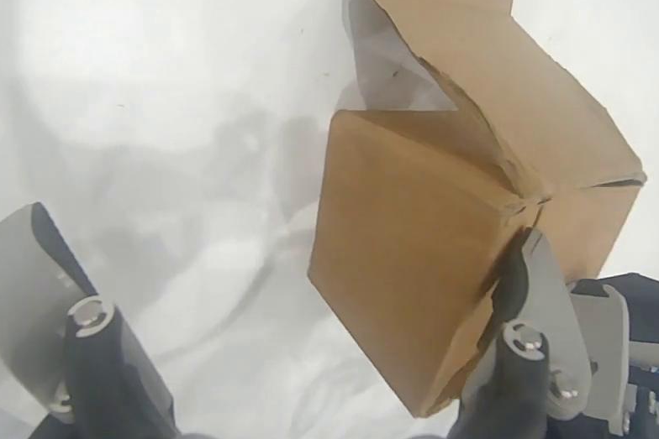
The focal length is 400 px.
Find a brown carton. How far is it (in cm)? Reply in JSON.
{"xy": [426, 197], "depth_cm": 12.1}
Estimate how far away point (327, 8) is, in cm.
13.5
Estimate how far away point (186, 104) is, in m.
0.13
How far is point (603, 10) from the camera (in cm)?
20.4
